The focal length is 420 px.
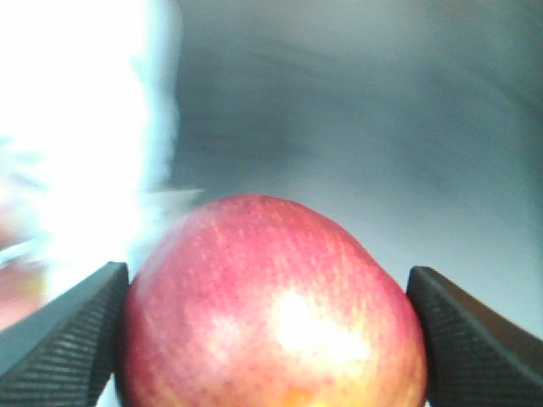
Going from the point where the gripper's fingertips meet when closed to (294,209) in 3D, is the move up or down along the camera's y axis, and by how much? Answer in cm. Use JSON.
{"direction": "up", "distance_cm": 2.4}

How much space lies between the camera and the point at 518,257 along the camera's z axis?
36.1cm

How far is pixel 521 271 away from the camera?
1.174 ft

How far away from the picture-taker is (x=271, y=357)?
83 mm

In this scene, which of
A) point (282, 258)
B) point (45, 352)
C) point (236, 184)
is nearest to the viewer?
point (45, 352)

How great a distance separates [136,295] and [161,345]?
0.020m

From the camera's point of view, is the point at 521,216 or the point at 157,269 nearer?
the point at 157,269

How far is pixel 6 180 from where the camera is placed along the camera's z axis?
9.18 inches

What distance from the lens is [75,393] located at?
87 mm

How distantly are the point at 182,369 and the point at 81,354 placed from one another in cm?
2.3

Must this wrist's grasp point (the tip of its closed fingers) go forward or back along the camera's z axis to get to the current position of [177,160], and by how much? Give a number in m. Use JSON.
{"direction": "forward", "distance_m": 0.157}

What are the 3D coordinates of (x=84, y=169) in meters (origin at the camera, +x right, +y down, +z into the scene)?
(-0.106, -0.011, 0.236)

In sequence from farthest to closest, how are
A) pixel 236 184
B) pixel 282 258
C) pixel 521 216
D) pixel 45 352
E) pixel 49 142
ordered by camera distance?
pixel 521 216
pixel 236 184
pixel 49 142
pixel 282 258
pixel 45 352

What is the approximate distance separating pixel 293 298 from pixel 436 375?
0.043m

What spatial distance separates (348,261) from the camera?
100mm

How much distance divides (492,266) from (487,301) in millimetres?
29

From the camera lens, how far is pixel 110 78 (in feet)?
0.793

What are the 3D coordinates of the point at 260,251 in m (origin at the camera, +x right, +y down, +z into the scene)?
(-0.003, 0.014, 0.096)

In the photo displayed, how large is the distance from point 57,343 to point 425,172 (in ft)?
0.905

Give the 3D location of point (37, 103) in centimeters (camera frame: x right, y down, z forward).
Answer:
(-13.1, -4.7, 23.5)

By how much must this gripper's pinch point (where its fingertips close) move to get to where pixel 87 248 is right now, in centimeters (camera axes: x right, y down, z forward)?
(-10.5, 0.4, 11.9)

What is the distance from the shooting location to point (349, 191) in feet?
0.955

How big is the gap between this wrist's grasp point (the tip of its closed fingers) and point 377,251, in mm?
188

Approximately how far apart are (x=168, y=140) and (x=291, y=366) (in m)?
0.220

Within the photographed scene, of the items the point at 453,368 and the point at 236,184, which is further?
the point at 236,184

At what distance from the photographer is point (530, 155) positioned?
1.263 feet

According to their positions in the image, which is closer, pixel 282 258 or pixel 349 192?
pixel 282 258
